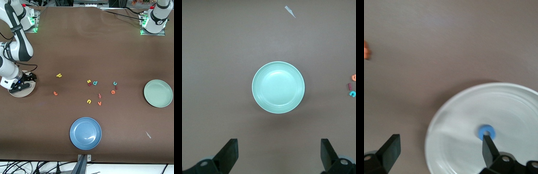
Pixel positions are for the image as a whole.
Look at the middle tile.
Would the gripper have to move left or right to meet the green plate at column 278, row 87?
left
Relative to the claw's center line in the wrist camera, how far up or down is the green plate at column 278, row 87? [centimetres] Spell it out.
three centimetres up
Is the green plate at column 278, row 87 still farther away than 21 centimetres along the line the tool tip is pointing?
yes
